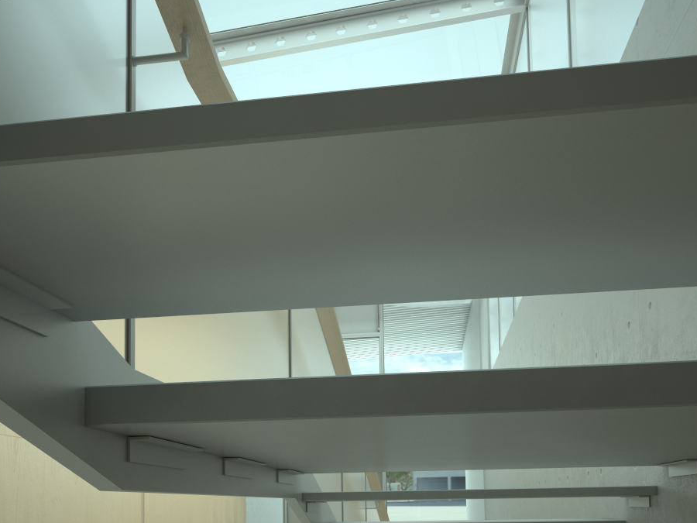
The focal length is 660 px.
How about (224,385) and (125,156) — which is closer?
(125,156)

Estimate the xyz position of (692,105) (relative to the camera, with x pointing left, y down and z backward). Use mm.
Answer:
(-277, -118, -592)

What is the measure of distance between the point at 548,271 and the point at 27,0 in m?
0.91

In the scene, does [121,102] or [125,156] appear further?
[121,102]

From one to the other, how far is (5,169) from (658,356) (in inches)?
103

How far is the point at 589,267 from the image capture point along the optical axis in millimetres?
930

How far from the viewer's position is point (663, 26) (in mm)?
2947

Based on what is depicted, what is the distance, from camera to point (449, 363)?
42.2 ft

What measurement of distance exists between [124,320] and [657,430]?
3.63ft

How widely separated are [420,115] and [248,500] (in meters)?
12.9

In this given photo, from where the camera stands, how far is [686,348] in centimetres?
242

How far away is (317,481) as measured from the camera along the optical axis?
3.29 metres

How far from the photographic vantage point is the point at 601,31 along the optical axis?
4.13 metres

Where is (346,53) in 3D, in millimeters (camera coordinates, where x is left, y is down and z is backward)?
(21, -2067, -7890)

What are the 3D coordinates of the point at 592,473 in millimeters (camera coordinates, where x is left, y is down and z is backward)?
(-1437, 1198, -3681)

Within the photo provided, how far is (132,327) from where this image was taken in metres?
1.38

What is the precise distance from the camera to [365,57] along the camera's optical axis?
798 cm

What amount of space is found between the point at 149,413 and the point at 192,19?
871 millimetres

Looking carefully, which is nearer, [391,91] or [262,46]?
[391,91]

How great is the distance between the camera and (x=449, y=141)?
0.63 meters

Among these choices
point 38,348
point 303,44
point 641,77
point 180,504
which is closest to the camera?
point 641,77

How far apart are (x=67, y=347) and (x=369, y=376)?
0.50 meters

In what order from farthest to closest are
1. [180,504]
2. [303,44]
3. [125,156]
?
[180,504] > [303,44] > [125,156]
